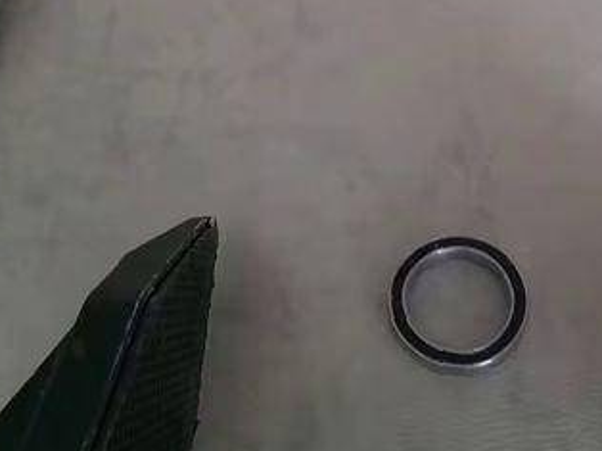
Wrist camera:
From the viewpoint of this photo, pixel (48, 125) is 0.13 metres away.
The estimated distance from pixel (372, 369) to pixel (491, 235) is 0.03 metres.
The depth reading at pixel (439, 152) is 0.12 metres.
